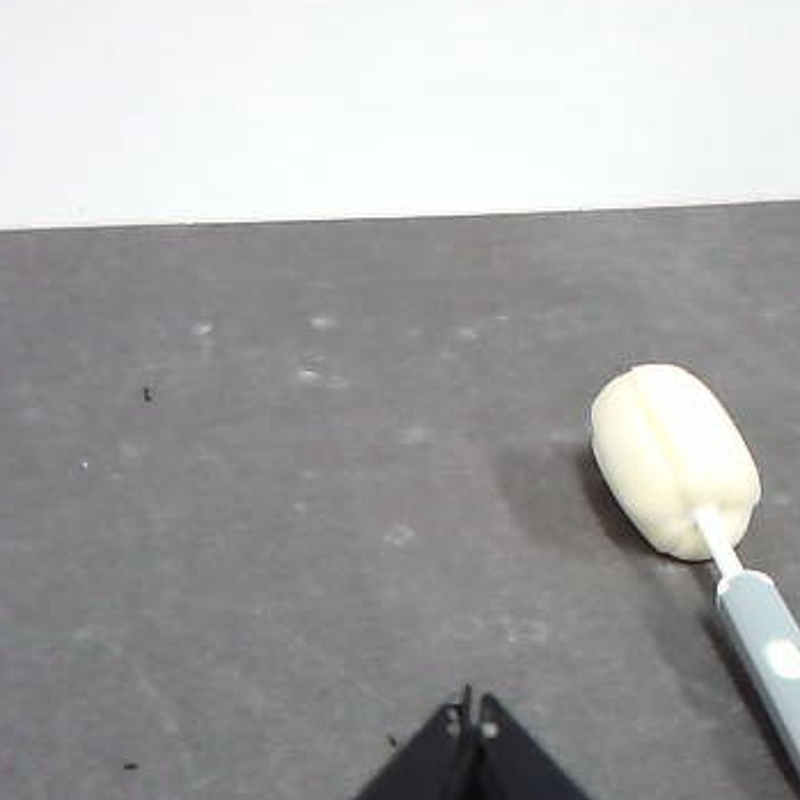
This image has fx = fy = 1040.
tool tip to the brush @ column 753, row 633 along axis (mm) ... 180
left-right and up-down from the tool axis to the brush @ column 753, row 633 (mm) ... right: 89 / down: 77
